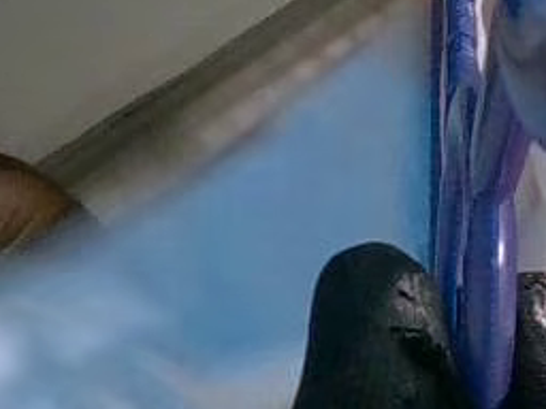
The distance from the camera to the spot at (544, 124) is 2.4 in.
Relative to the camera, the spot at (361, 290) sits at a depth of 3.0 in.
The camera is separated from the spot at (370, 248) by 3.3 in.
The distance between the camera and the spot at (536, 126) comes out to 2.4 in.
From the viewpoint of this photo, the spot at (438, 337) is 2.8 in away.
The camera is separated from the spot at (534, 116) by 2.4 in.
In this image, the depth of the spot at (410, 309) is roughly 2.8 in.
